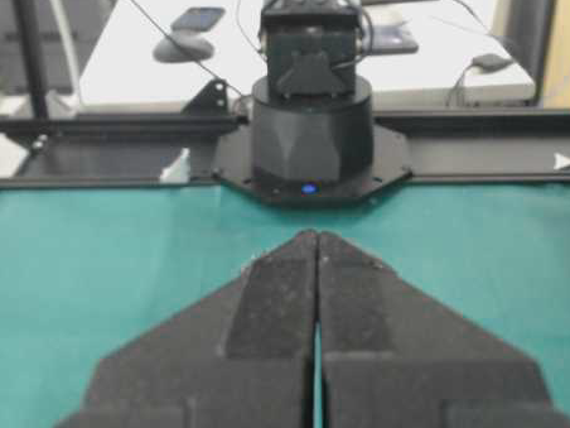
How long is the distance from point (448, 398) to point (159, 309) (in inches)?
22.53

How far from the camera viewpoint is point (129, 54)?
120.5 cm

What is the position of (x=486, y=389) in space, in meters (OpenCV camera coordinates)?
(0.022, 0.019, 0.088)

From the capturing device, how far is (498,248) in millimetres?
714

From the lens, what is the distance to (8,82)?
3.415m

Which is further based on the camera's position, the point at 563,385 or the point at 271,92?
the point at 271,92

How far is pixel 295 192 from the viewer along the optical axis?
771mm

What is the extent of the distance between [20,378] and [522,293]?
1.267 ft

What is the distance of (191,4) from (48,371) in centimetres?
98.9

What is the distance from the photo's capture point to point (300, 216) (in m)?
0.769

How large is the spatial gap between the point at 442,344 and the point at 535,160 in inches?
31.75

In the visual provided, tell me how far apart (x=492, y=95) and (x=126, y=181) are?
1.700ft

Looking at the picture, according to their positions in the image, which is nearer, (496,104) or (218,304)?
(218,304)

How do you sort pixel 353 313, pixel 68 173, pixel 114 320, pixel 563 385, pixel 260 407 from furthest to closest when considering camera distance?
pixel 68 173 > pixel 114 320 > pixel 563 385 > pixel 353 313 > pixel 260 407

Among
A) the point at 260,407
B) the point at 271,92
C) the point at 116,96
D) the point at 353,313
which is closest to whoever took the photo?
the point at 260,407

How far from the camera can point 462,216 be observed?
0.763 metres

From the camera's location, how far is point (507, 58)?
1.139 m

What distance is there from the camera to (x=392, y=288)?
0.119 metres

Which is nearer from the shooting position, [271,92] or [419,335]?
[419,335]

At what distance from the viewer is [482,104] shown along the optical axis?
3.585 feet

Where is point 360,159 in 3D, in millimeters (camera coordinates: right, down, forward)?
(72, -52, 790)

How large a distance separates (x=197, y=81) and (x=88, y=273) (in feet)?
1.543

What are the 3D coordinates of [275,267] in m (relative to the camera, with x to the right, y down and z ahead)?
(-0.001, 0.008, 0.129)
